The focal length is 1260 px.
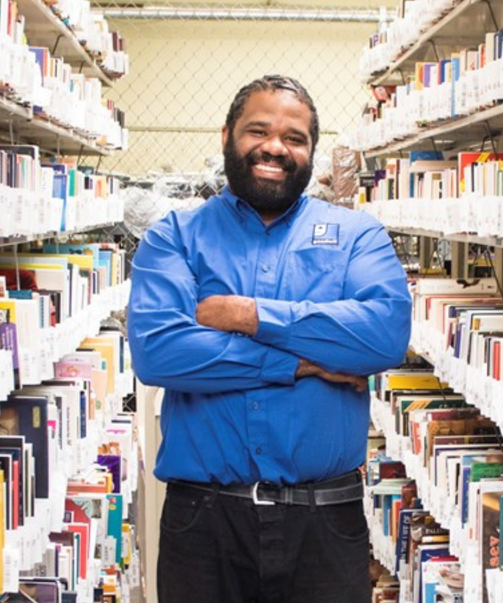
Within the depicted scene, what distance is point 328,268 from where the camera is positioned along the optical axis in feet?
10.3

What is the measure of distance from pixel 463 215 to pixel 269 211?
47.9 inches

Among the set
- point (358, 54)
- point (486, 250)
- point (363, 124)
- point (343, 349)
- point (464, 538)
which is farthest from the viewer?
point (358, 54)

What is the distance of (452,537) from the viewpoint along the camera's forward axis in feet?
12.1

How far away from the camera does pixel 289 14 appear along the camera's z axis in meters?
11.6

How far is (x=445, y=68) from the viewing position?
4.99 metres

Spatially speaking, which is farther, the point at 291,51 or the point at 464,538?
the point at 291,51

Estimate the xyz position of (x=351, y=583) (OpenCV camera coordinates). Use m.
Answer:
(0.24, 0.69, 3.05)

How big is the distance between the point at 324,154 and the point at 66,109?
5055 mm

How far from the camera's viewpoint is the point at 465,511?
143 inches

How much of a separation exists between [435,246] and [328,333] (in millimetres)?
5178

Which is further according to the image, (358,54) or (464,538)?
(358,54)

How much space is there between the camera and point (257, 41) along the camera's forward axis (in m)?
13.8

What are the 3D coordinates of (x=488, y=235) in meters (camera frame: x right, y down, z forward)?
(0.74, -0.21, 3.91)

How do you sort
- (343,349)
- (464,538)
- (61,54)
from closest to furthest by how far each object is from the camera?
(343,349) < (464,538) < (61,54)

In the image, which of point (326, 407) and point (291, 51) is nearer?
point (326, 407)

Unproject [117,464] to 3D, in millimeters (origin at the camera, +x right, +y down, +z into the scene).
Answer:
(-596, 729, 5590)

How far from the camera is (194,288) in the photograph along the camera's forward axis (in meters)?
3.14

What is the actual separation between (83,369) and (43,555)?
1.25 m

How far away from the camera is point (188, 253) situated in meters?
3.19

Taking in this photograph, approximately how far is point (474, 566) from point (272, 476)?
75 cm

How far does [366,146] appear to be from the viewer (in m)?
7.62

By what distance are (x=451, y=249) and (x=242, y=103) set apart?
3.66m
